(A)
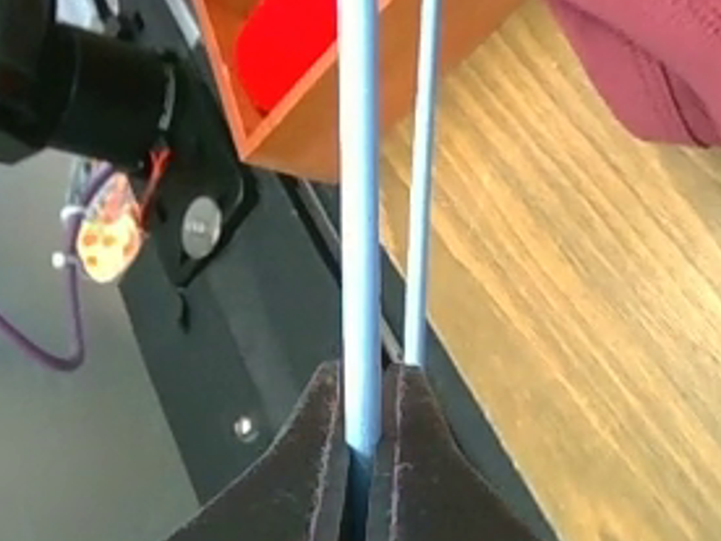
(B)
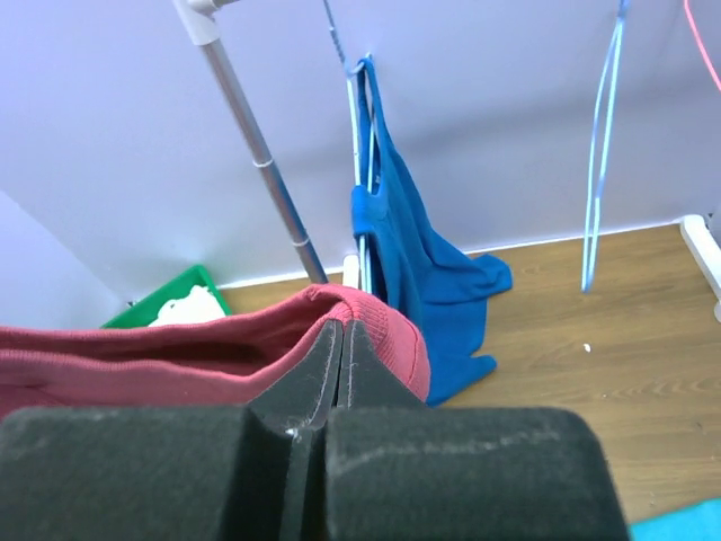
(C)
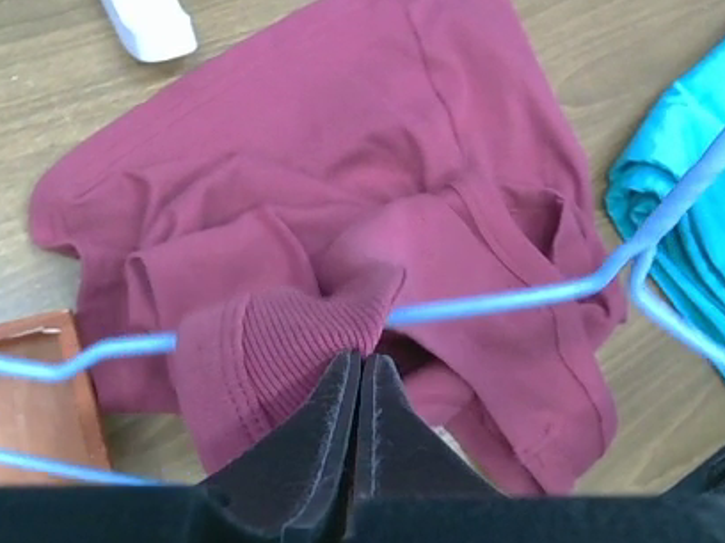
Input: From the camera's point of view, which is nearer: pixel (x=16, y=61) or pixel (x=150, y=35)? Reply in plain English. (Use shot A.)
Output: Between pixel (x=16, y=61) and pixel (x=150, y=35), the lens is nearest to pixel (x=16, y=61).
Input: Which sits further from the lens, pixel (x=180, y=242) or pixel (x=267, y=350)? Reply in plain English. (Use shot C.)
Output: Checking pixel (x=267, y=350) against pixel (x=180, y=242), the farther from the camera turns out to be pixel (x=180, y=242).
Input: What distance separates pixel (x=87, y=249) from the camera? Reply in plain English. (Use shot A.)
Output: Relative to the camera, pixel (x=87, y=249) sits at a depth of 58.2 centimeters.
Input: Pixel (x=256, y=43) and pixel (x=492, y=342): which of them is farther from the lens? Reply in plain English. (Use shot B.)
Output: When pixel (x=256, y=43) and pixel (x=492, y=342) are compared by camera distance, the farther is pixel (x=492, y=342).
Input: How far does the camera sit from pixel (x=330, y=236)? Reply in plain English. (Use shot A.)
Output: Measured from the camera, pixel (x=330, y=236) is 44.7 centimeters away.
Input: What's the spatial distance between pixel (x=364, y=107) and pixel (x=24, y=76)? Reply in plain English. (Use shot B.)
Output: Between pixel (x=364, y=107) and pixel (x=24, y=76), the distance is 50.5 centimeters.
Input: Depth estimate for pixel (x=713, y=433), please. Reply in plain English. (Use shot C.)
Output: The camera sees pixel (x=713, y=433) at a depth of 45.3 centimeters.
